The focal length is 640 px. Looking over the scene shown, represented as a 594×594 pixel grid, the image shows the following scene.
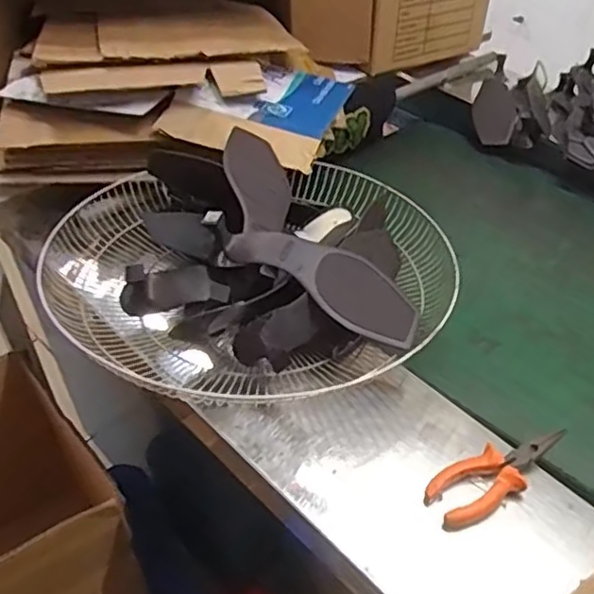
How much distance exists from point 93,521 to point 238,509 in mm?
452

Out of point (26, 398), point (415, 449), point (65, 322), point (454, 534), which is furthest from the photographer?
point (26, 398)

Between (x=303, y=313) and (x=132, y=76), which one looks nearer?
(x=303, y=313)

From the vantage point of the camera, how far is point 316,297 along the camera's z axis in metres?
0.649

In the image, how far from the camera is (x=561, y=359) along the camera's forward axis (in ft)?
2.363

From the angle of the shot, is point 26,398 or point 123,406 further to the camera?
point 123,406

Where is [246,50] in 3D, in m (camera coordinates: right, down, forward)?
(-0.069, -0.357, 0.952)

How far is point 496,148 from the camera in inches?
43.75

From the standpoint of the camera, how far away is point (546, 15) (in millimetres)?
1897

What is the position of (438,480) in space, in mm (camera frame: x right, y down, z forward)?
(127, 164, 552)

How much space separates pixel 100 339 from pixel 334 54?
746 mm

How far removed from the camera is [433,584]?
500 mm

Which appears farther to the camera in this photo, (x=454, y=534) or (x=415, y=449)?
(x=415, y=449)

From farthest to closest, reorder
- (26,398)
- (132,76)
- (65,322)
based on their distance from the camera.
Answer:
(26,398)
(132,76)
(65,322)

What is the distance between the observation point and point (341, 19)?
1136 millimetres

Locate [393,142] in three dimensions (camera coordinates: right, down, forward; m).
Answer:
(0.182, -0.287, 1.182)

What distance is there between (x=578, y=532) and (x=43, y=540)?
1.798ft

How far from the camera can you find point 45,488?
1086mm

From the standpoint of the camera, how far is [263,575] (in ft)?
3.617

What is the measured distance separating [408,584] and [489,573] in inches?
2.71

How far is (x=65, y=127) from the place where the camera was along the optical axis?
2.834 ft

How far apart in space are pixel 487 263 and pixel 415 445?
336 mm

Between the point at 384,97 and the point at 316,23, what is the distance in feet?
0.613
